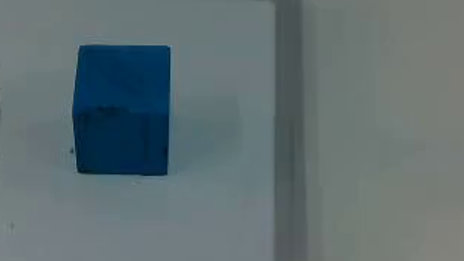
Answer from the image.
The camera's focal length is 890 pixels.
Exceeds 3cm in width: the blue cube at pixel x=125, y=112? yes
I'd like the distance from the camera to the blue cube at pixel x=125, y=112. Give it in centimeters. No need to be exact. 44
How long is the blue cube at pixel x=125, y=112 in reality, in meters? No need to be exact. 0.07
